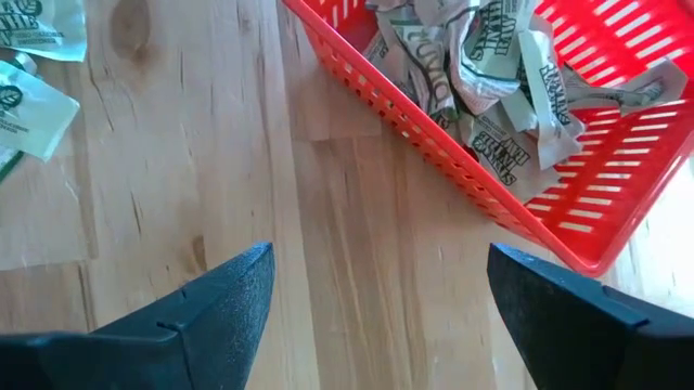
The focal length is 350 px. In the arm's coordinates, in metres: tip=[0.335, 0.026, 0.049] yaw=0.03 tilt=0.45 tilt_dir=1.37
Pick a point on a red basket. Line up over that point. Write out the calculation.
Red basket: pixel (618, 36)
Spot straight below the gripper: (360, 245)
Offset right in the picture ≈ 0.113 m
Offset up in the picture ≈ 0.095 m
Picture right, in the arm's axes = (cos(yaw), sin(yaw)) = (cos(0.03), sin(0.03)) = (1.000, 0.030)
Picture up, in the arm's axes = (-sin(yaw), cos(yaw)) = (-0.030, 1.000)
Move = offset right × picture right + offset up × picture up = 0.113 × (1.000, 0.030) + 0.095 × (-0.030, 1.000) = (0.110, 0.098) m
New position = tip + move = (0.335, 0.026) + (0.110, 0.098) = (0.445, 0.124) m
Distance to move = √(0.110² + 0.098²) = 0.147 m
Lined up before moving (within 0.02 m)? 0.147 ≥ 0.02, so no
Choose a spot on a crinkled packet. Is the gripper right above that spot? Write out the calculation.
Crinkled packet: pixel (504, 147)
Spot straight below the gripper: (360, 245)
Offset right in the picture ≈ 0.065 m
Offset up in the picture ≈ 0.046 m
Picture right, in the arm's axes = (cos(yaw), sin(yaw)) = (cos(0.03), sin(0.03)) = (1.000, 0.030)
Picture up, in the arm's axes = (-sin(yaw), cos(yaw)) = (-0.030, 1.000)
Move = offset right × picture right + offset up × picture up = 0.065 × (1.000, 0.030) + 0.046 × (-0.030, 1.000) = (0.064, 0.048) m
New position = tip + move = (0.335, 0.026) + (0.064, 0.048) = (0.399, 0.074) m
Distance to move = √(0.064² + 0.048²) = 0.080 m
Lined up (within 0.02 m)? 0.080 ≥ 0.02, so no
